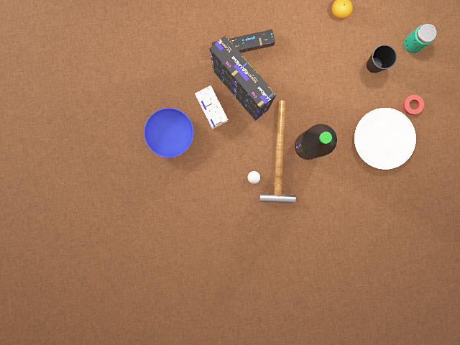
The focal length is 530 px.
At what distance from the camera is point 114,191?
65.98 inches

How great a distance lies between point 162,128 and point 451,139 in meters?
0.915

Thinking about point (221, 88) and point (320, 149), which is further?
point (221, 88)

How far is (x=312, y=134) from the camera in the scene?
4.658 ft

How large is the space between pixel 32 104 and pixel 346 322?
3.953 ft

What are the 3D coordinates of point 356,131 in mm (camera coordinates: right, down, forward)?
(395, -129, 1655)

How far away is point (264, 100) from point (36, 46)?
79.1 cm

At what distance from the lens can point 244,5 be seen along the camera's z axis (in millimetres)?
1687

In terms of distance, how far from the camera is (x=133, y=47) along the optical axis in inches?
66.34

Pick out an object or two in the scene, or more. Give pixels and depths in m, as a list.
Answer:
- bottle (315,141): 1.404 m
- hammer (279,162): 1.652 m

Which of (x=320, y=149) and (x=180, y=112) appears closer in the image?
(x=320, y=149)

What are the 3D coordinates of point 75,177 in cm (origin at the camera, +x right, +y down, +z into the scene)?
(-48.9, 1.7, 167.7)

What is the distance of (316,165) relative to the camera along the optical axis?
167.7 centimetres

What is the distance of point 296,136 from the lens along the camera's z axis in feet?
5.508

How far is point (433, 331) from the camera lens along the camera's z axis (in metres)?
1.666

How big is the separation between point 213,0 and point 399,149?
29.66 inches

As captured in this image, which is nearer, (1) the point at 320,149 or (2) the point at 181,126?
(1) the point at 320,149

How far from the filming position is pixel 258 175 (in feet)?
5.393
